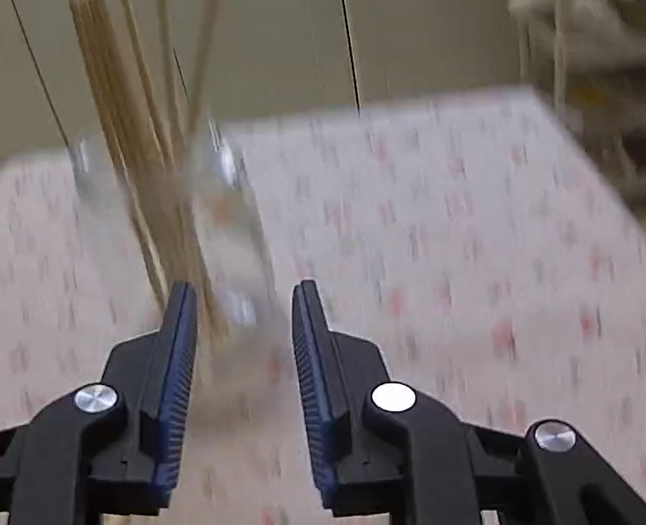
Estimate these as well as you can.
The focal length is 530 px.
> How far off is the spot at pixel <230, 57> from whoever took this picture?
Estimated at 102.1 cm.
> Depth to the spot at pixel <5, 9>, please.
94.9 cm or so.
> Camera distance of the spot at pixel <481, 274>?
28.4 cm from the camera.
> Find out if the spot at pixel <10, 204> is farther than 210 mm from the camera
Yes.
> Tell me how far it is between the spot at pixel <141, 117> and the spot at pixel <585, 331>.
Around 23.6 cm, point to point.
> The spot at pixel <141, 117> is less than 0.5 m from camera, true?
Yes.
